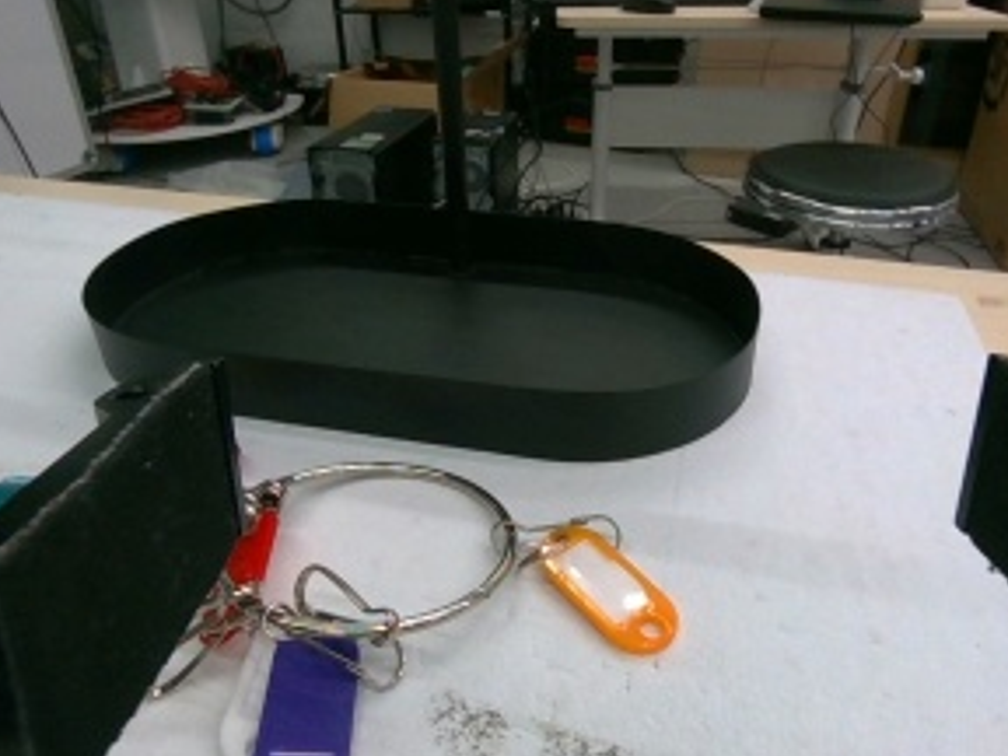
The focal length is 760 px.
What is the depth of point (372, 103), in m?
2.797
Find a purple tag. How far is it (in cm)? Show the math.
Location: (302, 740)
Opposite edges: (264, 702), (350, 713)
Size in pixels = √((350 − 264)² + (713 − 702)²) = 87 px
Physical size ≈ 2.1 cm
Depth = focal length × physical size ÷ size in pixels = 760 × 2.1 ÷ 87 = 18.3 cm
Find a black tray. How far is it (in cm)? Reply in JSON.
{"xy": [540, 337], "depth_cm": 34.6}
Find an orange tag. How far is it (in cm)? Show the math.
Location: (603, 582)
Opposite edges: (552, 532), (665, 646)
Size in pixels = √((665 − 552)² + (646 − 532)²) = 161 px
Physical size ≈ 4.7 cm
Depth = focal length × physical size ÷ size in pixels = 760 × 4.7 ÷ 161 = 22.2 cm
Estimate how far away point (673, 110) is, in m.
1.912
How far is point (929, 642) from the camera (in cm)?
20.5
